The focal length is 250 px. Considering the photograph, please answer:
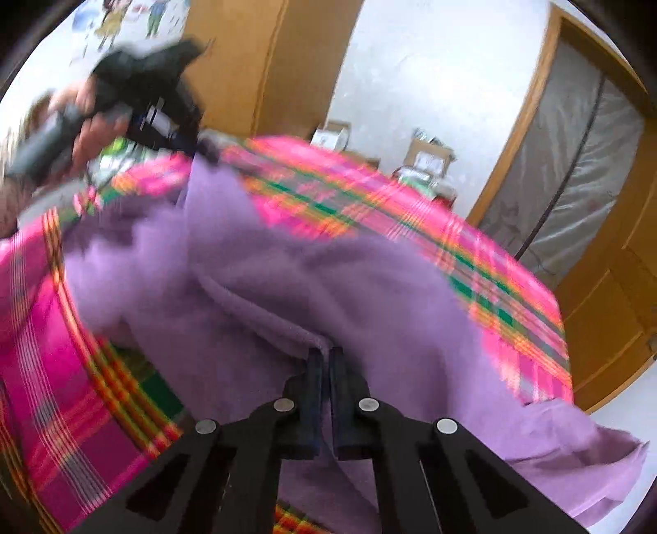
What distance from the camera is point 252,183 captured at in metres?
0.334

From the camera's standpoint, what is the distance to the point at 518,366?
8.51 inches

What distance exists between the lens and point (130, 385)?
12.0cm

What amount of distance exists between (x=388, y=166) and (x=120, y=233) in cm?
130.1

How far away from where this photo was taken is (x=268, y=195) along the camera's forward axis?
31.9 centimetres

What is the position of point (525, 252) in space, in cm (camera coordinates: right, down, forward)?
(127.6, -22.9, 122.7)

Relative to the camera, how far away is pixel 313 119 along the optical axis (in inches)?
44.92

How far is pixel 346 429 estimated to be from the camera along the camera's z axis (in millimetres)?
70

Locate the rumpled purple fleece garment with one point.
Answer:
(369, 288)

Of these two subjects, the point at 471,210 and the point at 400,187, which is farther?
the point at 471,210

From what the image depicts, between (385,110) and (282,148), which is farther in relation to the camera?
(385,110)

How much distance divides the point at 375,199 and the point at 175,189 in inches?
12.15

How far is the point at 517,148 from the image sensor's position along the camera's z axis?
30.96 inches

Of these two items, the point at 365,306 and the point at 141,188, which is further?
the point at 141,188

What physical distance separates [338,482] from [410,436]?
77mm

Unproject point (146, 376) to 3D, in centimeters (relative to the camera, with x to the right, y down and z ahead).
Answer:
(-12.0, 5.9, 12.9)

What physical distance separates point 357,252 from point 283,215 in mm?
149

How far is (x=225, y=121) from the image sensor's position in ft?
2.971
